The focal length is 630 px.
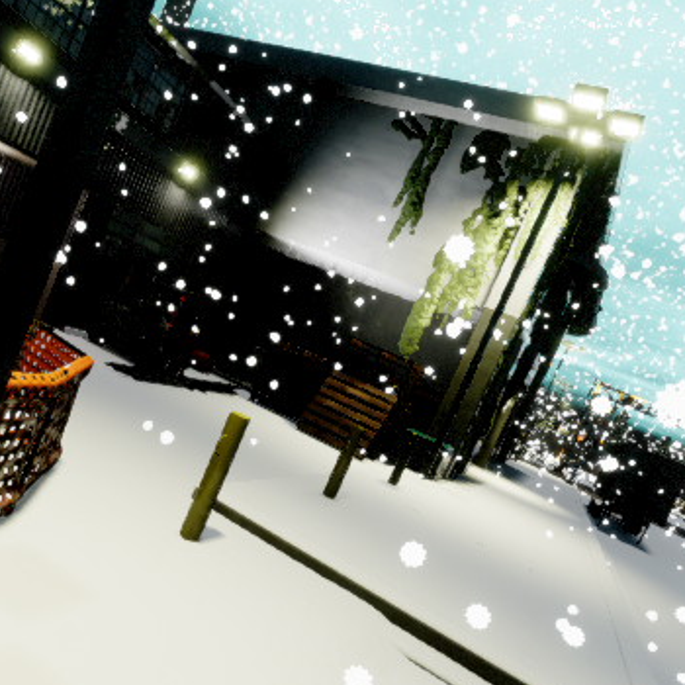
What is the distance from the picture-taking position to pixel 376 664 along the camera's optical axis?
5241mm

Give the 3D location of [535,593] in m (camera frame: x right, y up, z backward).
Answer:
(2.75, -3.69, -9.26)

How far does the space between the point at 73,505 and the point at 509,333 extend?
14.5 metres

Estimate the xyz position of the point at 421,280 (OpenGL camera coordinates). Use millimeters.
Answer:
(2281, 1801, -19544)

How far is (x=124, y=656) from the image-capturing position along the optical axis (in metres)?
3.57

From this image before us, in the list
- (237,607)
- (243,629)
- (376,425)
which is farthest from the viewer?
(376,425)

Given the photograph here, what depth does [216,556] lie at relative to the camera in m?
5.69

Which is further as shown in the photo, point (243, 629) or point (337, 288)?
point (337, 288)

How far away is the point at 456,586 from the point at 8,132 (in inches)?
476

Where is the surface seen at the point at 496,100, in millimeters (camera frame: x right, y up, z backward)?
(4159, 6689, -18679)

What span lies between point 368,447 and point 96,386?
27.6 ft

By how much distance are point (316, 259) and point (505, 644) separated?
18002 mm

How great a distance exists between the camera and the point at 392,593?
20.8ft

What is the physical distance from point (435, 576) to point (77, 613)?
5.09m

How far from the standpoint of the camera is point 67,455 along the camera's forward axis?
6.62 meters

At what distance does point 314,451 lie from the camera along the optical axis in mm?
14107

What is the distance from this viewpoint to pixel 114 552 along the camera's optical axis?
4815mm

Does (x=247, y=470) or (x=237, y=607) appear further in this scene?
(x=247, y=470)

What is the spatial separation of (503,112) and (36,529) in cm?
1736

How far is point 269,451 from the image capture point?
11.8 metres

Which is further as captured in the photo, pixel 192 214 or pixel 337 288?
pixel 337 288

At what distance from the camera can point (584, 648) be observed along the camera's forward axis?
7626 millimetres

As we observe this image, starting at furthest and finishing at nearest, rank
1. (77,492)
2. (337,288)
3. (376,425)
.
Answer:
(337,288) > (376,425) > (77,492)
